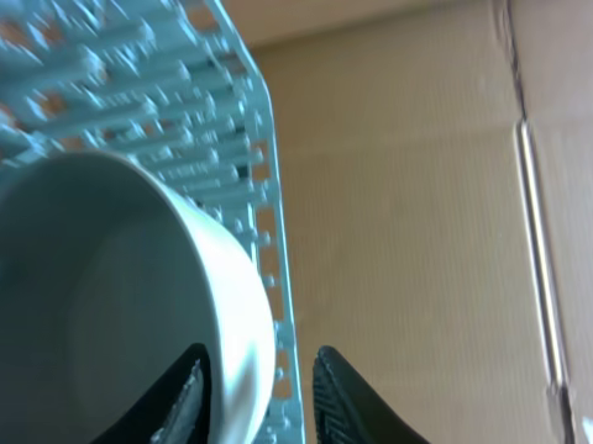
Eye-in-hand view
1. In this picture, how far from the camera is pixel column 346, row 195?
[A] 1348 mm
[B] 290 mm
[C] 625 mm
C
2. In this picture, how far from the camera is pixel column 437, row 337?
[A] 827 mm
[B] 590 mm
B
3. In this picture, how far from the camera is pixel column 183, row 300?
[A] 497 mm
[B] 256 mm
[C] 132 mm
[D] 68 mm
C
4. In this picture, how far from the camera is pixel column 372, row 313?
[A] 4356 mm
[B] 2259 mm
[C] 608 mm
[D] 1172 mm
C
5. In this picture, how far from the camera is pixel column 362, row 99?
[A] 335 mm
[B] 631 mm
B
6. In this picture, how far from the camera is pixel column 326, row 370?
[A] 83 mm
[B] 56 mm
A
